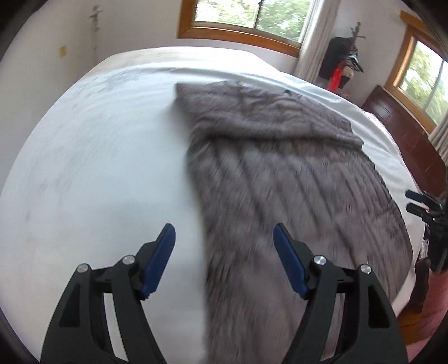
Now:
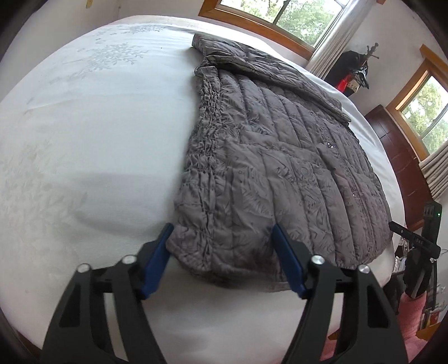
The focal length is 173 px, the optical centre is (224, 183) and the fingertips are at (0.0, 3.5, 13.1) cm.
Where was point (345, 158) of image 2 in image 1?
[363, 212]
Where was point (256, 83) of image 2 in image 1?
[260, 147]
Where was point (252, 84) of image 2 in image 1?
[257, 160]
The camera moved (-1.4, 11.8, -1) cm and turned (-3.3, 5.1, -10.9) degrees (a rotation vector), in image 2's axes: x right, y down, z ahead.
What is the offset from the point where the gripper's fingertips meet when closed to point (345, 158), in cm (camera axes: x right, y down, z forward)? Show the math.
Match in image 1: (363, 212)
Lens distortion: too large to triangulate
Estimated depth ≈ 22.9 cm
Right of the camera ≈ 19.7 cm
Down from the camera ≈ -4.1 cm
Offset = (right, down, depth) - fingertips = (19.7, -4.1, 22.9) - (0.0, 3.5, 13.1) = (19.7, -7.6, 9.8) cm
Would the fingertips close on that exact spot? no
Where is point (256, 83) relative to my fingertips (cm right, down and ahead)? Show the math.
Match in image 1: (260, 147)
Lens distortion: too large to triangulate
Estimated depth ≈ 25.8 cm
Right of the camera ≈ 5.5 cm
Down from the camera ≈ -17.5 cm
Offset = (right, down, depth) - fingertips = (5.5, -17.5, 25.8) - (0.0, 3.5, 13.1) = (5.5, -21.0, 12.7) cm
Would the fingertips close on that exact spot? no
